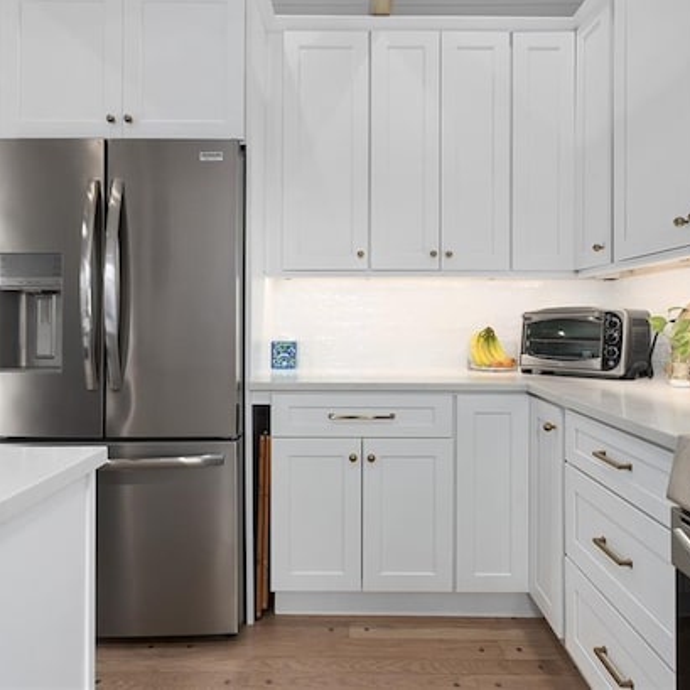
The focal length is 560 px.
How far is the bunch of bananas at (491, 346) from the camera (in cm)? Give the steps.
Endpoints: (468, 360), (515, 360)
Actual size ≈ 23.0 cm
Apparent size = 515 − 468 = 47 px
Distance from the camera = focal length × actual size ÷ apparent size = 560 × 23.0 ÷ 47 = 274.0 cm
